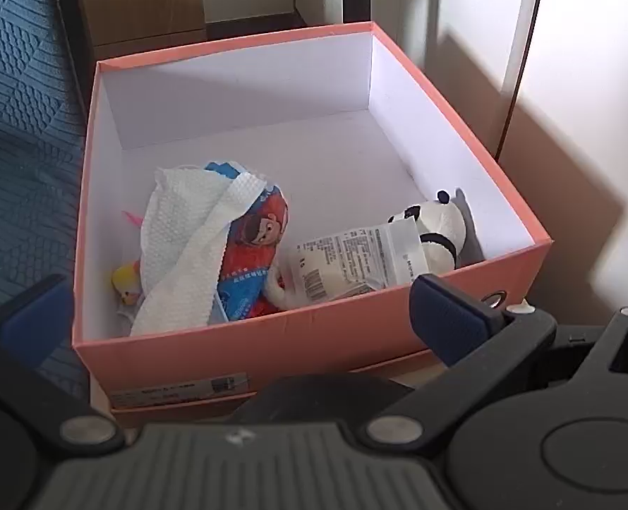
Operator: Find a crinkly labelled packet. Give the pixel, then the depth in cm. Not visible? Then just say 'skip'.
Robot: (346, 264), 40 centimeters
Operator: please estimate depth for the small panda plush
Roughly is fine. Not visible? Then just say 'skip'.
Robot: 42 centimeters
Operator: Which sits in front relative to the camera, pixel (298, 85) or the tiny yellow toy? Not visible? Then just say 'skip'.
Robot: the tiny yellow toy
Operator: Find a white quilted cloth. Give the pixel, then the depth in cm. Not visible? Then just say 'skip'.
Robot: (184, 247), 39 centimeters
